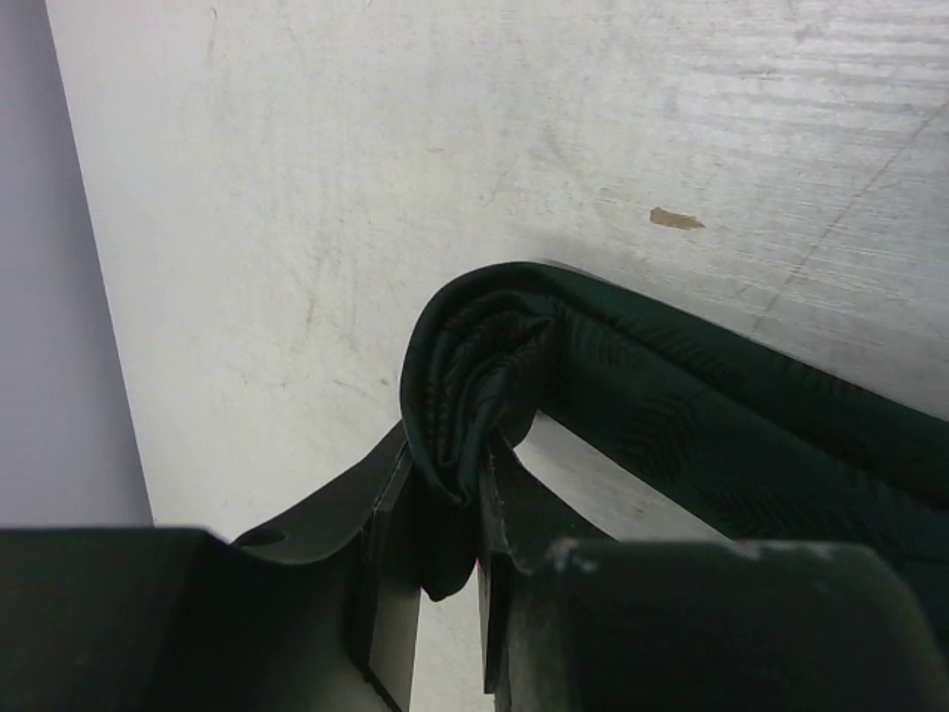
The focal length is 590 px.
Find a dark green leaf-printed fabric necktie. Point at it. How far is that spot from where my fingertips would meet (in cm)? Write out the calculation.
Where the fingertips would meet: at (451, 430), depth ≈ 14.9 cm
Dark green leaf-printed fabric necktie: at (773, 448), depth ≈ 12.2 cm
Forward = object depth - fingertip depth = 12.2 - 14.9 = -2.7 cm
Right of the fingertips ≈ 6.8 cm
Down from the fingertips ≈ 0.1 cm
Straight-line distance = √(forward² + right² + down²) = √((-2.7)² + 6.8² + 0.1²) = 7.3 cm
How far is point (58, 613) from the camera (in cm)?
3.1
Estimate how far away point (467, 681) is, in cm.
23.9
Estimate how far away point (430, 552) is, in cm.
12.7
